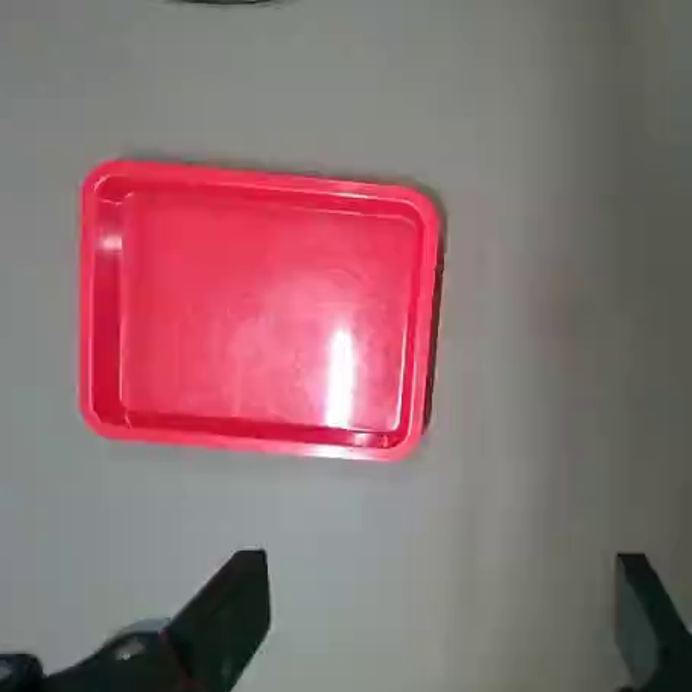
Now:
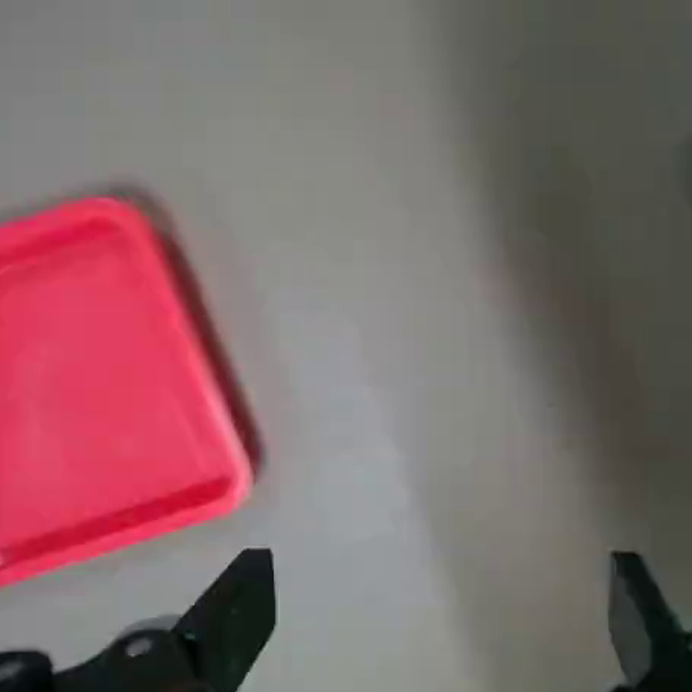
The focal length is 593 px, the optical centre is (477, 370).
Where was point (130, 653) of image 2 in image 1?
on the gripper
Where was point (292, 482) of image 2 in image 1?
[443, 458]
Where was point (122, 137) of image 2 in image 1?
[448, 154]
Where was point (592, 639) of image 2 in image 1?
[610, 679]
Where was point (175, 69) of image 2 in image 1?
[510, 126]
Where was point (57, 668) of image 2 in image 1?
[178, 529]
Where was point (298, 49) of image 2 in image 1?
[602, 151]
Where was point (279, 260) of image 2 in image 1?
[516, 289]
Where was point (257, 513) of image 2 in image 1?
[403, 471]
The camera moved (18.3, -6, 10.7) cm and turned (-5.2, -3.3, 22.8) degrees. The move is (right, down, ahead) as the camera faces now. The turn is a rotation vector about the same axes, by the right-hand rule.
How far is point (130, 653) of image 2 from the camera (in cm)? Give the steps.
Same point in image 1: it moves with the camera, so can't triangulate
Depth ≈ 9.5 cm
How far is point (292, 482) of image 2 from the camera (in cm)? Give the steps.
Same point in image 1: (443, 458)
Lens distortion: small
Without the rotation = (443, 458) rotated by (5.2, 3.3, -22.8) degrees = (502, 404)
Disparity in x = 502 - 292 = 210 px
Pixels from centre = 502 - 477 = 25 px
Depth = (focal length * move right - pixels from centre * move ahead) / disparity = (593 * 18.3 - 25 * 10.7) / 210 = (10851.9 - 267.5) / 210 = 10584.4 / 210 = 50.4 cm
